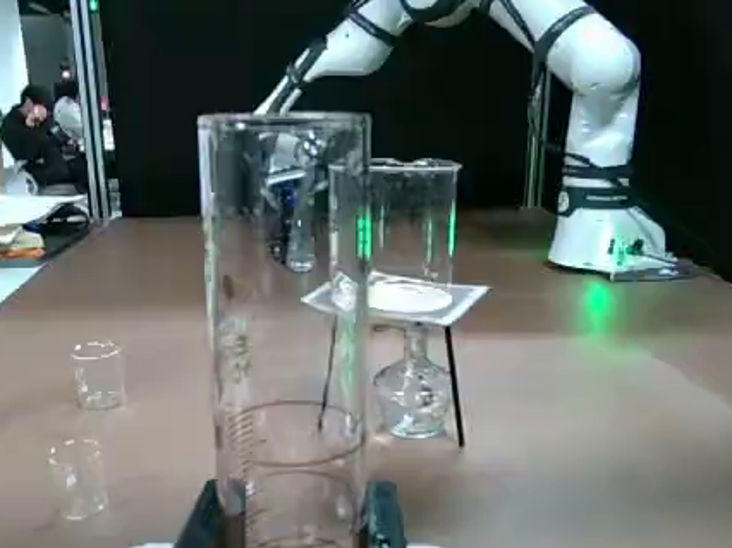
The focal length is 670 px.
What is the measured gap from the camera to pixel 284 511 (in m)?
0.13

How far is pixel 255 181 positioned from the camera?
0.12m

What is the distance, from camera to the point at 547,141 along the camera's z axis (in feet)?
5.82

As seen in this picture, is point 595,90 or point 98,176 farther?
point 98,176

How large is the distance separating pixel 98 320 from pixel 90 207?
81.2cm

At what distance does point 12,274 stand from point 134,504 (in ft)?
2.82

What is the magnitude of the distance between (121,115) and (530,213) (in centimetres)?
106.0

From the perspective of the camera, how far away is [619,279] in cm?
114.2

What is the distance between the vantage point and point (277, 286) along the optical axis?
12.1 centimetres

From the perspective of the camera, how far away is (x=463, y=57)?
5.647ft

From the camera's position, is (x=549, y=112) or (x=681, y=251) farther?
(x=549, y=112)

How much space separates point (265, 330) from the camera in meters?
0.12

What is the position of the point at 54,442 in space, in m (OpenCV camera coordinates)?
(-0.291, 0.157, 0.603)

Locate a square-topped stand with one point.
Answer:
(478, 294)

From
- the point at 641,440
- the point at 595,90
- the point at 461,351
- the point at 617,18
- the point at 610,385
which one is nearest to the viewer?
the point at 641,440

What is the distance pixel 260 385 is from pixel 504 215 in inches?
64.97

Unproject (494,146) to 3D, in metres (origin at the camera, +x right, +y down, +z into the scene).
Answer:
(0.338, -0.336, 1.799)

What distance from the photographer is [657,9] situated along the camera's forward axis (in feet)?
4.30
